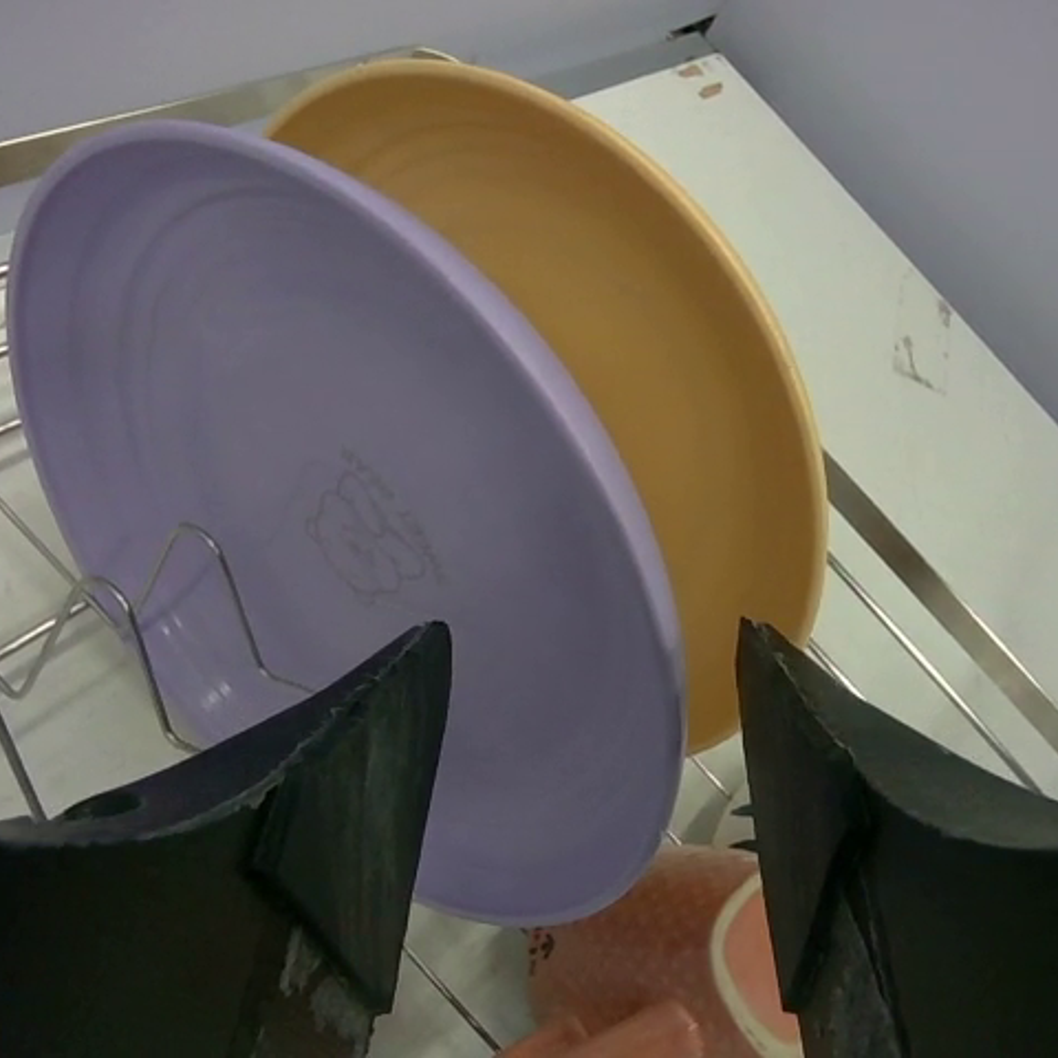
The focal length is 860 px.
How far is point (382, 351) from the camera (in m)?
0.168
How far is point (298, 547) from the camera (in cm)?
22.1
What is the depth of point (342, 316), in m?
0.169
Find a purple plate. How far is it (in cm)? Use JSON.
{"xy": [258, 358], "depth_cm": 19.1}
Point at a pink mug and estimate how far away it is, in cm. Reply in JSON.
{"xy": [679, 946], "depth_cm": 21.1}
